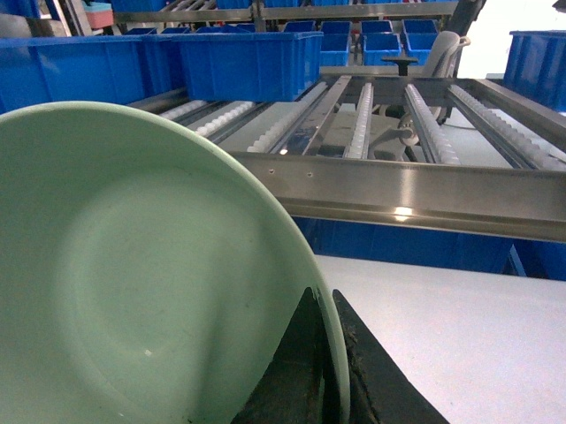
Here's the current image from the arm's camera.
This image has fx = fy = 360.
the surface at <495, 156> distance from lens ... 0.75 meters
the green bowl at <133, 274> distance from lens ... 0.13 meters
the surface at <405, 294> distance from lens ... 0.53 meters
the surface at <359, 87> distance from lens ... 1.22 meters
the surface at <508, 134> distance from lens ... 0.74 meters
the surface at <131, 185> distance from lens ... 0.11 meters
